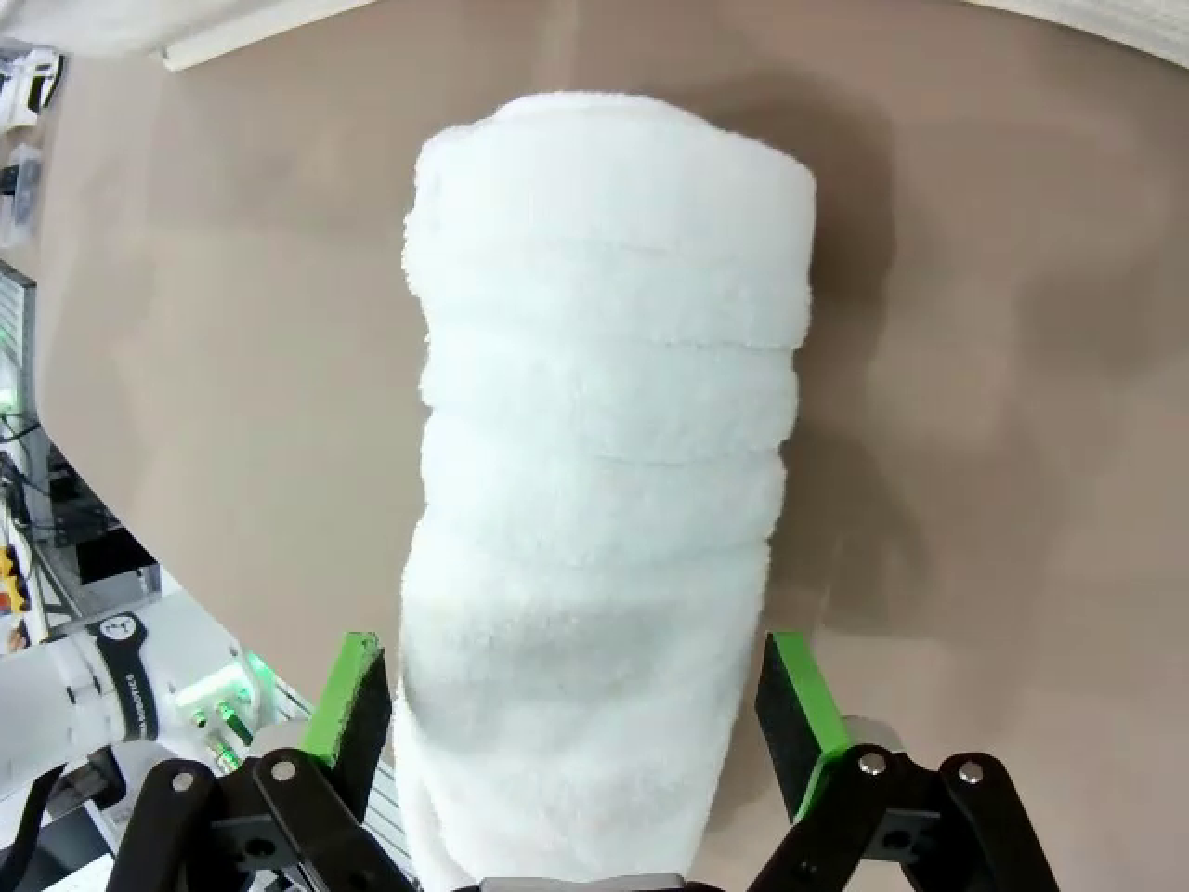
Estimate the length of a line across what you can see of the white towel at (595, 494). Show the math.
True span ≈ 6.4 cm
Endpoints: (426, 491), (780, 499)
Span in pixels = √((780 - 426)² + (499 - 491)²) = 354 px
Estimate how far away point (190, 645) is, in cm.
53.9
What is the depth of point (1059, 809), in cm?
13.8
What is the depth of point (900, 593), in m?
0.155
